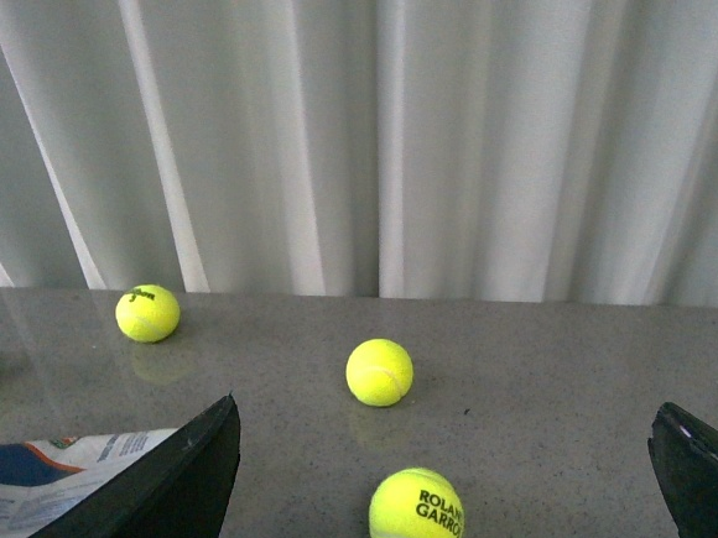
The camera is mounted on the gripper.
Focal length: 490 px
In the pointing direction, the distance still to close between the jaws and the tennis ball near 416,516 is 5 in.
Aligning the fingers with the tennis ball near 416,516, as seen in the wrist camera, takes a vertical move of 9 in down.
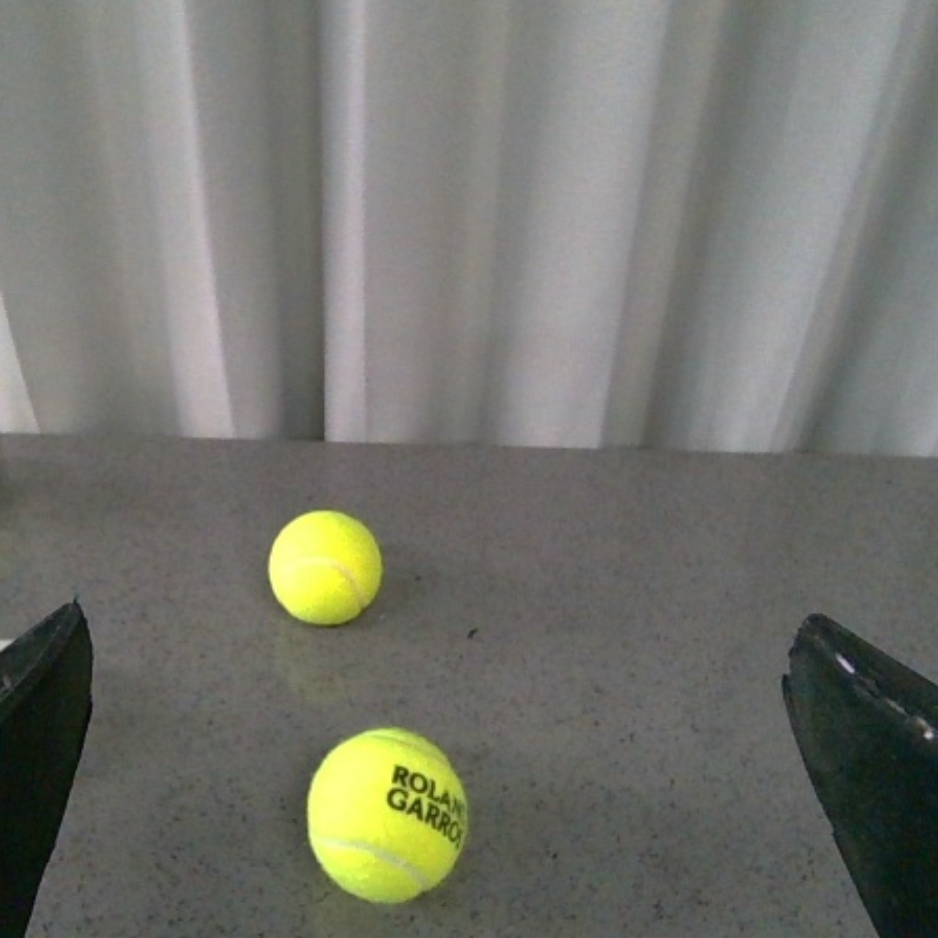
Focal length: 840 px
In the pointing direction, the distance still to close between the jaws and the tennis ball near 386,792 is 6 in.
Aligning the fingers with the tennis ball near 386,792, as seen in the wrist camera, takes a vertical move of 8 in down.
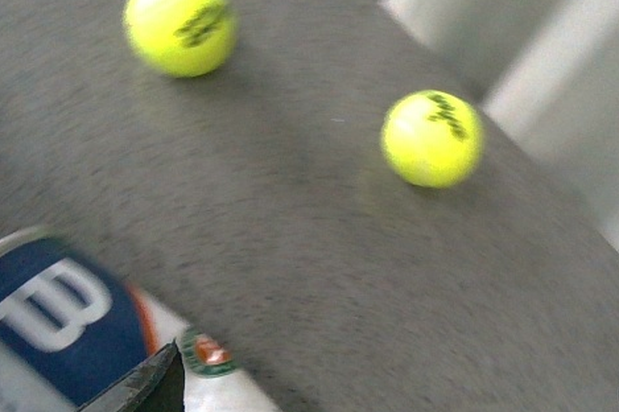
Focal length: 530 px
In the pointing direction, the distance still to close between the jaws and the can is 3 in.
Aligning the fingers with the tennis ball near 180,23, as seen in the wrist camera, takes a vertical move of 1 in up.
